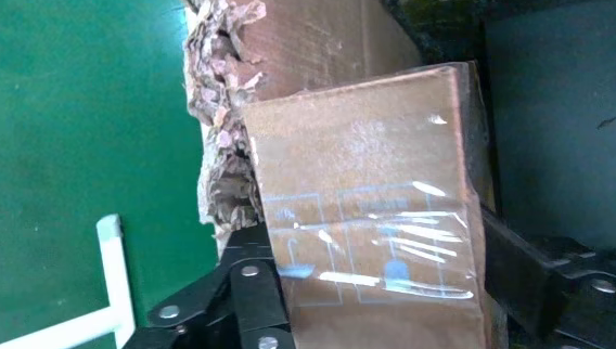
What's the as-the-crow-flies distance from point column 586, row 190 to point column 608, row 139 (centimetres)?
4.0 centimetres.
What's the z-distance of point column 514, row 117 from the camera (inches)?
13.9 inches.
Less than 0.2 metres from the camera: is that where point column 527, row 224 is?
No.
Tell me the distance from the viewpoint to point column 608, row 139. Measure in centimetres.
32.8 centimetres.
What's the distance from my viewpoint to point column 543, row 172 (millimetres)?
346 millimetres.
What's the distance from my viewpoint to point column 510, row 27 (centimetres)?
35.2 centimetres.
